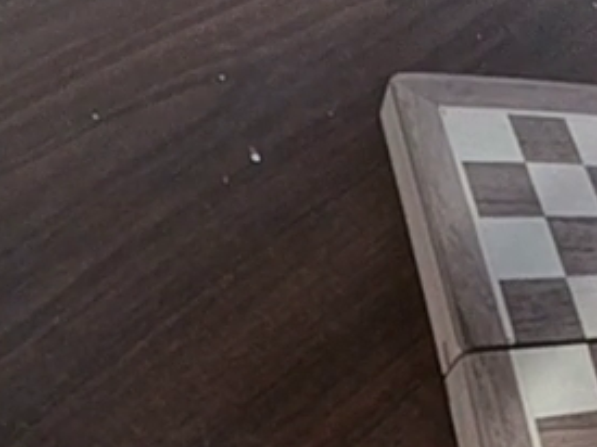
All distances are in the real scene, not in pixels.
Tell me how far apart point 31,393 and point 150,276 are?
66 millimetres

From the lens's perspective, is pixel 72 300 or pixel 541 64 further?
pixel 541 64

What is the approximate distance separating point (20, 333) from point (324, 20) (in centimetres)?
22.9

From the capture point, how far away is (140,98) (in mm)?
344

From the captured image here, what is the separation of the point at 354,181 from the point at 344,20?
0.373ft

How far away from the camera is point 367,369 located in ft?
0.902

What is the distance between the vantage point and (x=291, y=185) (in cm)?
32.2

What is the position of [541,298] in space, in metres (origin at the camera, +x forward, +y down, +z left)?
(0.272, 0.028, -0.094)

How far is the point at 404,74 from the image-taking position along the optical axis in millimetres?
336

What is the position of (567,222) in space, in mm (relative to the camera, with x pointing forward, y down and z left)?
(296, -3, -114)

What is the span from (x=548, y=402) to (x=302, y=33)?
0.232m

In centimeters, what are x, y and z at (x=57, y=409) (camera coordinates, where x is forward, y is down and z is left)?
(25.3, 6.5, 8.9)

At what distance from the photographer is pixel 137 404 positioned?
10.12 inches

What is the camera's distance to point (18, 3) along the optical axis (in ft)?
1.245

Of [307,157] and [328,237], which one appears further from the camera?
[307,157]

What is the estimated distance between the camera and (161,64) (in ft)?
1.179

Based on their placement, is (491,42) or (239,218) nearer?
(239,218)

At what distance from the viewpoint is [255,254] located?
29.9 cm

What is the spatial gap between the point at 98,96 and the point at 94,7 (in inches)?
2.80

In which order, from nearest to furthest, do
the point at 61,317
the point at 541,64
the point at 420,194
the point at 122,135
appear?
the point at 61,317 → the point at 420,194 → the point at 122,135 → the point at 541,64

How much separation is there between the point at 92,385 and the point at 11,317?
0.045m

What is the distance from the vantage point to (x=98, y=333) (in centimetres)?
27.2

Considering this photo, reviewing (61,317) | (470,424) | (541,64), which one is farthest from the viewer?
(541,64)
